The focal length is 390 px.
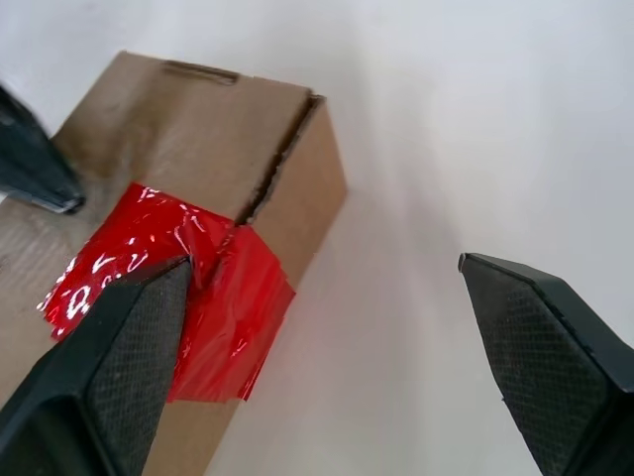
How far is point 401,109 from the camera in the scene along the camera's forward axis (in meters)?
0.18

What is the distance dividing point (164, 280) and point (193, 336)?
21 millimetres

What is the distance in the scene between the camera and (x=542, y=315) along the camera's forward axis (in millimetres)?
68

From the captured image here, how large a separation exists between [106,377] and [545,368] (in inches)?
2.83

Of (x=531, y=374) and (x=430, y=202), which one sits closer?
(x=531, y=374)

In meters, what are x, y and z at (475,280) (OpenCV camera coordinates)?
(0.040, 0.011, 0.095)

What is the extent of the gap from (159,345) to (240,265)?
3.6 cm

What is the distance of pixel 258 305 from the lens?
121 millimetres

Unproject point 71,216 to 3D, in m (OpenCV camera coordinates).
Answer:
(-0.077, -0.006, 0.125)

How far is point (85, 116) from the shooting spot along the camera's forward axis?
5.50 inches

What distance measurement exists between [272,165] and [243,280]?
0.113 feet

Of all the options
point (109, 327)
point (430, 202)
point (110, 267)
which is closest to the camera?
point (109, 327)

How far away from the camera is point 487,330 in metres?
0.09

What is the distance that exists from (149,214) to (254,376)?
62 mm

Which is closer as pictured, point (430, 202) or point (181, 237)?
point (181, 237)

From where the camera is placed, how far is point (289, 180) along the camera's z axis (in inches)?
4.81

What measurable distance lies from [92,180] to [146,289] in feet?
0.25

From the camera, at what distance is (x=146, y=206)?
109 mm

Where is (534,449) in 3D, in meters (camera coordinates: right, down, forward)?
(0.041, 0.039, 0.071)

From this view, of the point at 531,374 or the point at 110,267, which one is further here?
the point at 110,267

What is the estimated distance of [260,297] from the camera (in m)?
0.12

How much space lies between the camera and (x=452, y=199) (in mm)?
152

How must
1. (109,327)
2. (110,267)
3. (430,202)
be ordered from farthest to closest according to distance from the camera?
(430,202)
(110,267)
(109,327)
